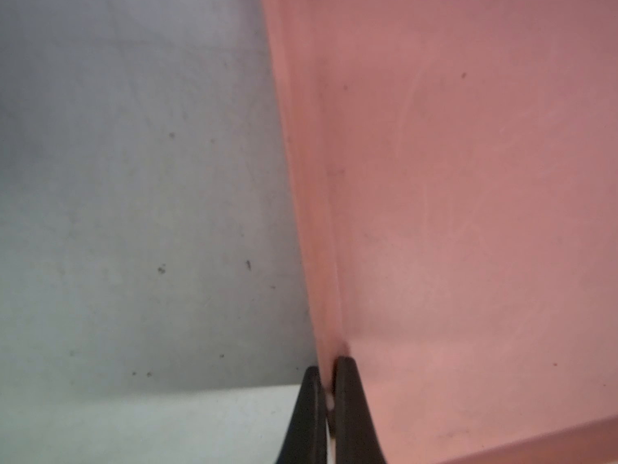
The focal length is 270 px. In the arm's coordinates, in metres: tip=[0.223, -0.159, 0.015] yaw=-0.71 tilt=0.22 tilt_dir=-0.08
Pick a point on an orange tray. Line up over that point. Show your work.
Orange tray: pixel (486, 106)
Where the gripper would land: (309, 372)
Gap right in the image ≈ 0.046 m
Gap up in the image ≈ 0.082 m
Image right, in the arm's axes = (cos(yaw), sin(yaw)) = (cos(-0.71), sin(-0.71)) = (0.758, -0.652)
Image up, in the arm's axes = (-sin(yaw), cos(yaw)) = (0.652, 0.758)
Move = gap right · image right + gap up · image up = 0.046 · (0.758, -0.652) + 0.082 · (0.652, 0.758) = (0.088, 0.032) m
Target = tip + move = (0.223, -0.159) + (0.088, 0.032) = (0.311, -0.127) m
Length of the move = √(0.088² + 0.032²) = 0.094 m
Lined up to begin with (within 0.02 m)? 0.094 ≥ 0.02, so no
